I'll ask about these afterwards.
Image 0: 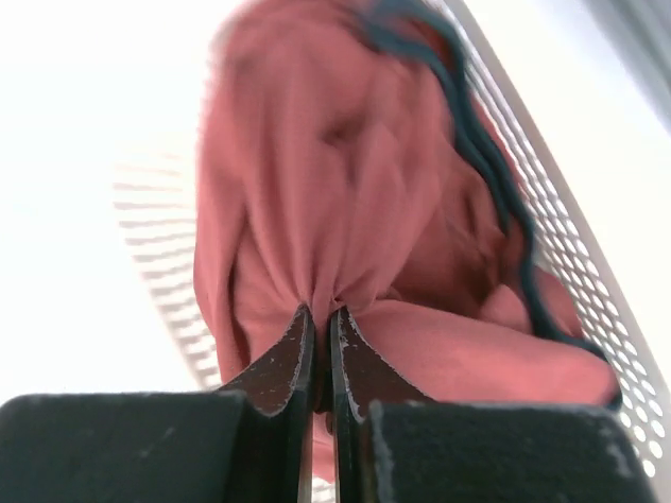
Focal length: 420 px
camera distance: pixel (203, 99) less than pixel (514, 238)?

no

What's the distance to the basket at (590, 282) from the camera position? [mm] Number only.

245

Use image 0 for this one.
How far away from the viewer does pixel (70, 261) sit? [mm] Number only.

373

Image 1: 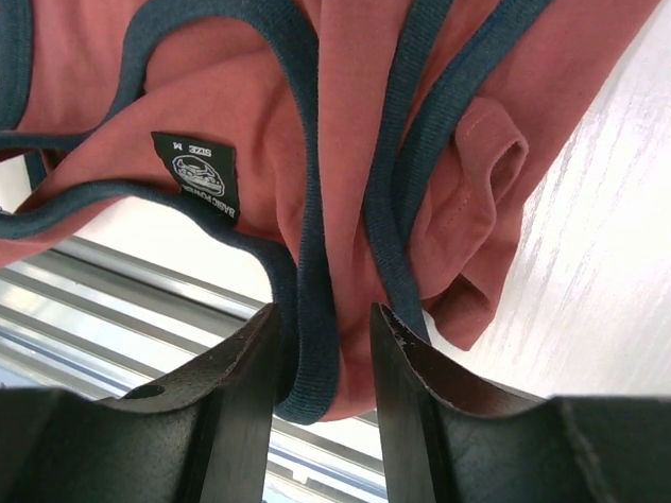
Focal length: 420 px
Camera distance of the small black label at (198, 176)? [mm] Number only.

191

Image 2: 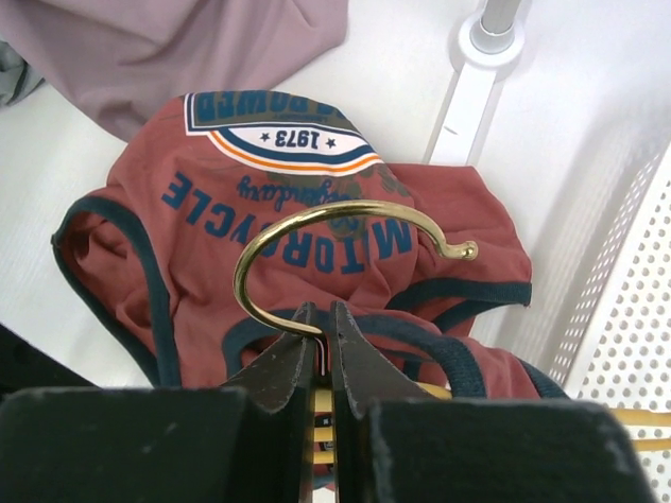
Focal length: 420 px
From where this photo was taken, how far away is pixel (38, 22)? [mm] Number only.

285

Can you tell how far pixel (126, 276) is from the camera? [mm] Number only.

348

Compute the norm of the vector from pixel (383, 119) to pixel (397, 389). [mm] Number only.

334

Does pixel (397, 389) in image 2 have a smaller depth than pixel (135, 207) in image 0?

yes

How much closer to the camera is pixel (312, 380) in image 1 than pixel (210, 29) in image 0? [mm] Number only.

171

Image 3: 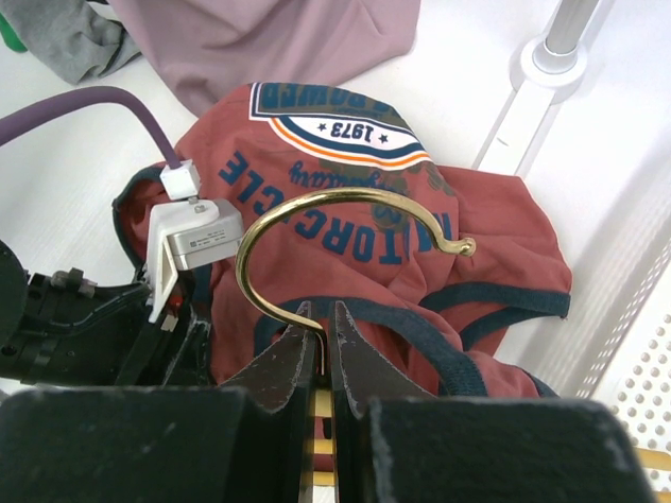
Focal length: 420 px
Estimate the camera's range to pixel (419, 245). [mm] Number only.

300

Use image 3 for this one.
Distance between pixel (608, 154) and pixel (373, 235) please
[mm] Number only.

231

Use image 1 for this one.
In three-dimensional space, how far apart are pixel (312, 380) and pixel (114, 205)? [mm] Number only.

161

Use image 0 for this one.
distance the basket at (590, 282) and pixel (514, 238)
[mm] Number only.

63

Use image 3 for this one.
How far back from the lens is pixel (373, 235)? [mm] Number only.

310

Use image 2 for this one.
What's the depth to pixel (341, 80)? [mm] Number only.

383

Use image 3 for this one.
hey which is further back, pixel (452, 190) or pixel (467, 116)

pixel (467, 116)

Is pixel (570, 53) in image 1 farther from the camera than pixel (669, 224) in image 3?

no

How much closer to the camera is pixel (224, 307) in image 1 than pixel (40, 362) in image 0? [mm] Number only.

166

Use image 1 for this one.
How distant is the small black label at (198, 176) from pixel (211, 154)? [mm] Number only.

18

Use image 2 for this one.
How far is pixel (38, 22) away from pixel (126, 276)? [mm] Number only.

192

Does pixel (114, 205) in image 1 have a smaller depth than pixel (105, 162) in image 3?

yes

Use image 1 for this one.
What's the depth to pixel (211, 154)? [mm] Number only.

178

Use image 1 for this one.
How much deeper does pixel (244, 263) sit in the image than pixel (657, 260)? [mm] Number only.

54

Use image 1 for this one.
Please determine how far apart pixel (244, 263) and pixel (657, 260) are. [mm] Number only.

184

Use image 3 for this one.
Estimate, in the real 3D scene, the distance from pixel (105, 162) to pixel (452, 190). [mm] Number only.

343

